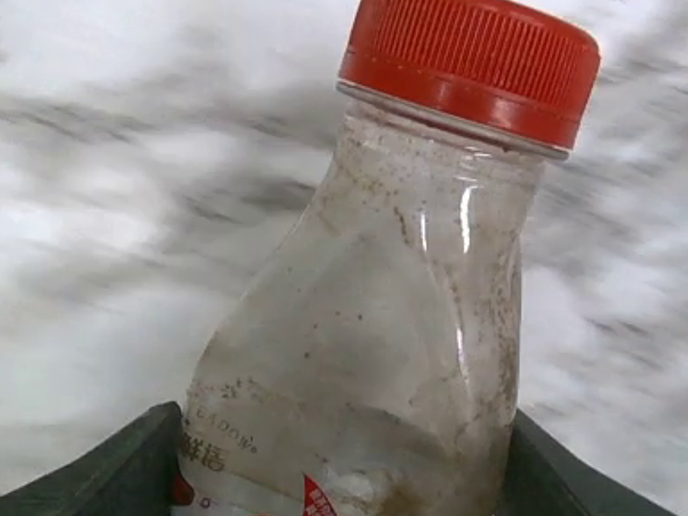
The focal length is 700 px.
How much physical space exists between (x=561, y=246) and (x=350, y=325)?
9.4cm

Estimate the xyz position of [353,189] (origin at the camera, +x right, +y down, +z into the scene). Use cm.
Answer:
(0.2, -1.1, 11.6)

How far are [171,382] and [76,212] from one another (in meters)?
0.046

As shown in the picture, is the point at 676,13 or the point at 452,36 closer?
the point at 452,36

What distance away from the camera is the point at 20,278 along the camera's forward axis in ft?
0.541

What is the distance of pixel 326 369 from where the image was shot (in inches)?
4.31

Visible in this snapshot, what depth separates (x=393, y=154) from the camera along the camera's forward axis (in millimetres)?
112

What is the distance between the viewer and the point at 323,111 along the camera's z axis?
0.174 m

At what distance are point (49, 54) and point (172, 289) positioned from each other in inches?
2.31

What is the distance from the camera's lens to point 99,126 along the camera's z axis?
166 mm

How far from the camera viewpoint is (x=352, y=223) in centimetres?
11.5

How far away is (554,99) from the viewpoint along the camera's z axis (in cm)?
10.7

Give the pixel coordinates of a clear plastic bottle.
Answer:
[359,434]

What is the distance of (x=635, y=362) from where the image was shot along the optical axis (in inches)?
7.43

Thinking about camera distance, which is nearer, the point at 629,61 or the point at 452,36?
the point at 452,36

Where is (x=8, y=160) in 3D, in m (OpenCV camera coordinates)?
(-0.076, -0.022, 0.164)

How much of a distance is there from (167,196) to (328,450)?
8.5 cm

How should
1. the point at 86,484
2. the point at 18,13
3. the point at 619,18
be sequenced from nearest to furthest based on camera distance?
the point at 86,484 → the point at 18,13 → the point at 619,18
